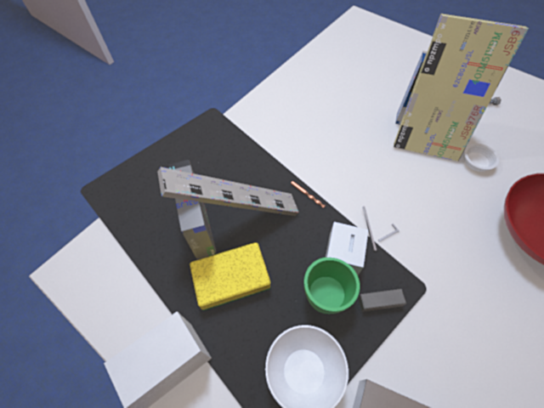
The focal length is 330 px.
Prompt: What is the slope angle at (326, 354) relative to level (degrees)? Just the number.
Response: 58

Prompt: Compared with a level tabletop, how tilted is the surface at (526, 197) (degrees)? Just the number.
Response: 40

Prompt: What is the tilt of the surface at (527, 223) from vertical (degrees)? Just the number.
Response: 89

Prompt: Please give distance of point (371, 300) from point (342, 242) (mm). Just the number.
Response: 92

